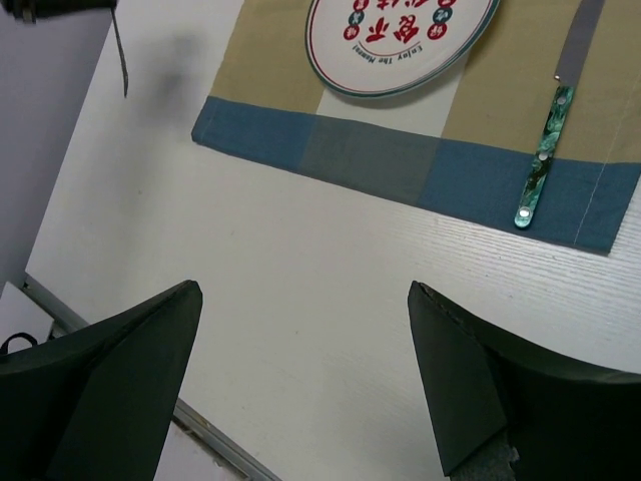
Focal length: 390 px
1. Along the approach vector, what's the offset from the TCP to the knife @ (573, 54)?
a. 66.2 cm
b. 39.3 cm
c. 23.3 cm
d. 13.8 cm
c
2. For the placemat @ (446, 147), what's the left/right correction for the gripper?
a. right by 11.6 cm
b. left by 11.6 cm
a
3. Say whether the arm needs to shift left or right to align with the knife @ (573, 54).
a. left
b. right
b
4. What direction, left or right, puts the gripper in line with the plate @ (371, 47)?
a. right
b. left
a
